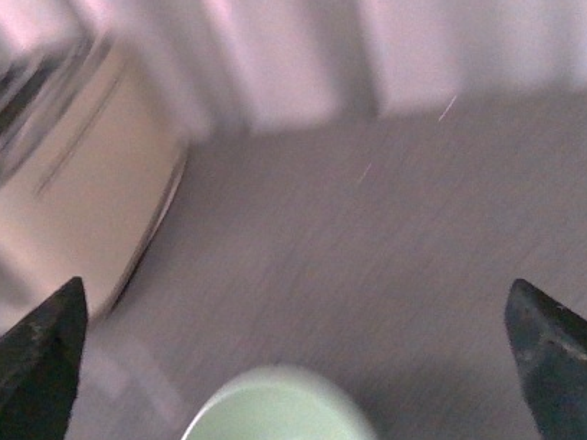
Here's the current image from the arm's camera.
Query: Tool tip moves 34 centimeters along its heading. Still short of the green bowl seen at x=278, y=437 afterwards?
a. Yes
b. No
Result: b
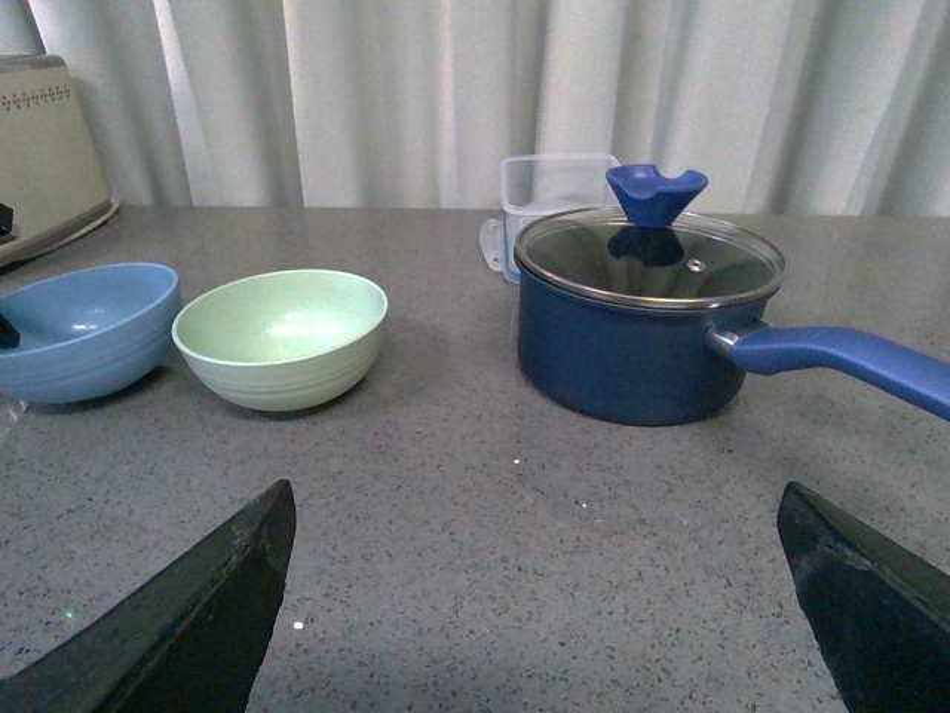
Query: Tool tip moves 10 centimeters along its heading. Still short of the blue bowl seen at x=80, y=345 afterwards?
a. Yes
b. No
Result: a
